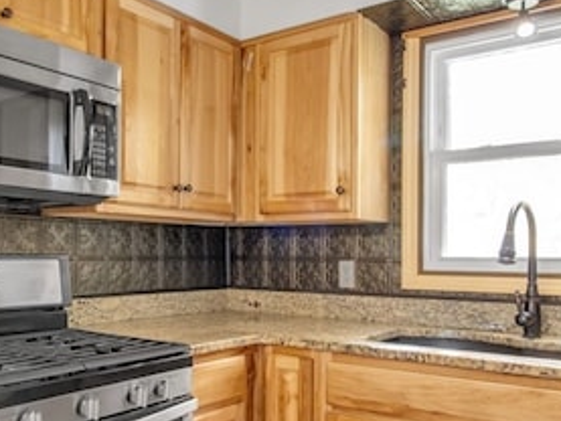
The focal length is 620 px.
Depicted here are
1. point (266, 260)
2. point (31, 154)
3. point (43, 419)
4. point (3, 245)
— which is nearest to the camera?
point (43, 419)

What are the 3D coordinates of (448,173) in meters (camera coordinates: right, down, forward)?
(0.67, -0.14, 2.65)

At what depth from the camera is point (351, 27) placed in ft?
8.29

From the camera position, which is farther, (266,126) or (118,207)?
(266,126)

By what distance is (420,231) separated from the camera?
2.65 m

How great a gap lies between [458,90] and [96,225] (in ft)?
5.13

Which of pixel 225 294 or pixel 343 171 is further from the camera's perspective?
pixel 225 294

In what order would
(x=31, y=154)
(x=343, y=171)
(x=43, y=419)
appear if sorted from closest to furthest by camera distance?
1. (x=43, y=419)
2. (x=31, y=154)
3. (x=343, y=171)

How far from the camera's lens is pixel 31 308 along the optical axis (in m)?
1.97

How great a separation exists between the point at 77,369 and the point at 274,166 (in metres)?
1.42

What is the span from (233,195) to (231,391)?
913 millimetres

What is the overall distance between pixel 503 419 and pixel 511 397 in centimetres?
7

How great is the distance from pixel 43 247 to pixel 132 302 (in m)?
0.47

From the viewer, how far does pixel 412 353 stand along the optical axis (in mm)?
1896

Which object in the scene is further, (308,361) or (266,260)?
(266,260)

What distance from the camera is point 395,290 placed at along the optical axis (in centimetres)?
265

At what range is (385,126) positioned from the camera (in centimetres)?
269

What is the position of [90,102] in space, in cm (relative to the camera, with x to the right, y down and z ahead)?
(-57, -32, 185)

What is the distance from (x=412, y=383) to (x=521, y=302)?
2.05 feet

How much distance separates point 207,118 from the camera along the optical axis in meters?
2.54

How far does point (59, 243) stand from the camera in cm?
224

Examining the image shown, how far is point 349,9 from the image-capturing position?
2.55 meters

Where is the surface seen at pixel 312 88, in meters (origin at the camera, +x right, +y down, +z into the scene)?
(0.12, -0.48, 2.58)
